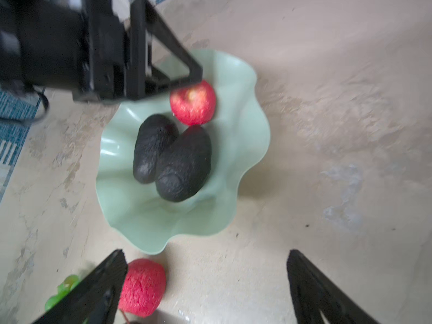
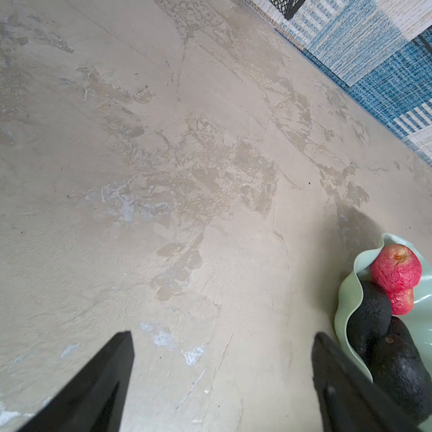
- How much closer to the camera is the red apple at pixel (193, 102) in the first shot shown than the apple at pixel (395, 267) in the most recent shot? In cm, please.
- 8.7 centimeters
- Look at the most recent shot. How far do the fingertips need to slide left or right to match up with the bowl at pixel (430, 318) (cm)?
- right: 32.4 centimeters
